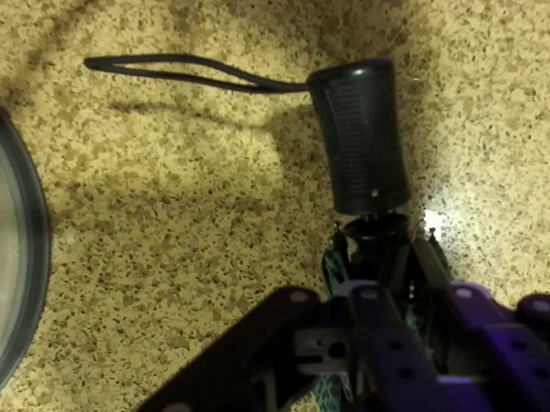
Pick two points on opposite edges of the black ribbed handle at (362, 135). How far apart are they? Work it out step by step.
Real span ≈ 5.2 cm
Opposite edges: (348, 64), (379, 213)
Span in pixels = sqrt((379 - 348)^2 + (213 - 64)^2) = 152 px
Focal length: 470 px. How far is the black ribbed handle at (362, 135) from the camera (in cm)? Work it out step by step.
Distance from the camera = focal length * real span / span in pixels = 470 * 5.2 / 152 = 16.1 cm
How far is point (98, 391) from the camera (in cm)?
27.5
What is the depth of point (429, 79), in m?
0.28
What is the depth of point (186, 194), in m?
0.28
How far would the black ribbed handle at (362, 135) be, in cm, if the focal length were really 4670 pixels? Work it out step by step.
Distance from the camera = focal length * real span / span in pixels = 4670 * 5.2 / 152 = 159.8 cm
